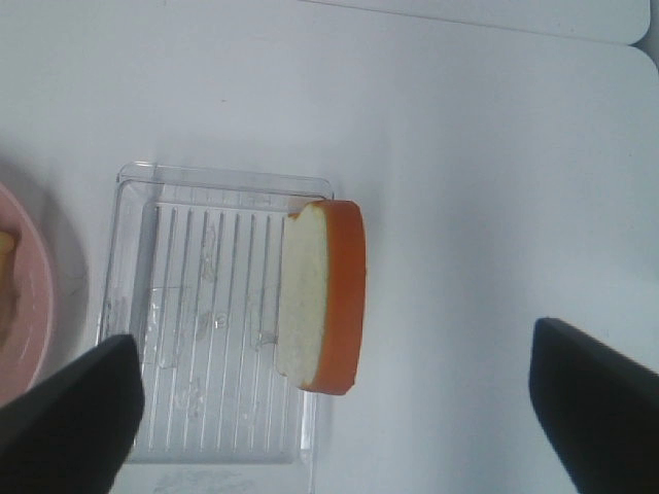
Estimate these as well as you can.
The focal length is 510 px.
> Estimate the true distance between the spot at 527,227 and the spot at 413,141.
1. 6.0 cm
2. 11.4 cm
2. 11.4 cm
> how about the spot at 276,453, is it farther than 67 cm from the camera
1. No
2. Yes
1. No
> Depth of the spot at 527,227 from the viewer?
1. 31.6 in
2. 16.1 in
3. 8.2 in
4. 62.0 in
2. 16.1 in
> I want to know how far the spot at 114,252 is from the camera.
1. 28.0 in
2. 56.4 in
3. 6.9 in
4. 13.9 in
4. 13.9 in
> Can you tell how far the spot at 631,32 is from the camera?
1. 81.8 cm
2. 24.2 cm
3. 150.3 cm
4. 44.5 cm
4. 44.5 cm
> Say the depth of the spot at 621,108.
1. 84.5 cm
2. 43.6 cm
2. 43.6 cm
